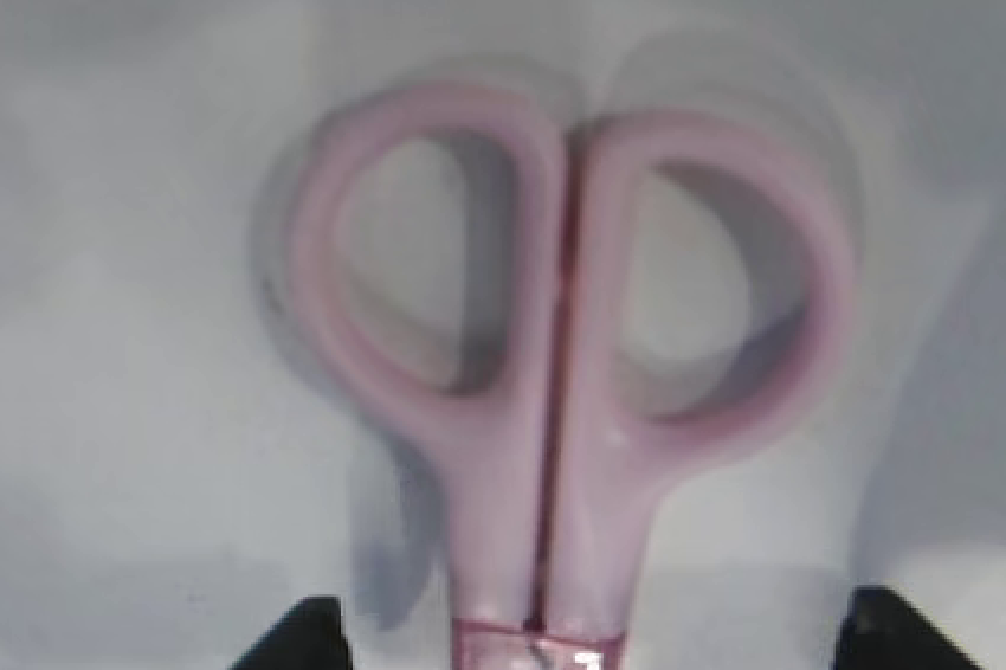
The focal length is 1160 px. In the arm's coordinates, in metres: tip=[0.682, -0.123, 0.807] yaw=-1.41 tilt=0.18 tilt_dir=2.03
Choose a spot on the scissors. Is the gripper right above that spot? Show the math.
Scissors: pixel (543, 486)
Where the gripper would land: (585, 627)
Offset right in the picture ~ -0.003 m
Offset up in the picture ~ 0.019 m
Picture right, in the arm's axes = (cos(yaw), sin(yaw)) = (cos(-1.41), sin(-1.41)) = (0.160, -0.987)
Picture up, in the arm's axes = (-sin(yaw), cos(yaw)) = (0.987, 0.160)
Move = offset right * picture right + offset up * picture up = -0.003 * (0.160, -0.987) + 0.019 * (0.987, 0.160) = (0.018, 0.006) m
New position = tip + move = (0.682, -0.123) + (0.018, 0.006) = (0.700, -0.117) m
Distance to move = sqrt(0.018**2 + 0.006**2) = 0.019 m
Lined up (within 0.02 m)? 0.019 < 0.02, so yes
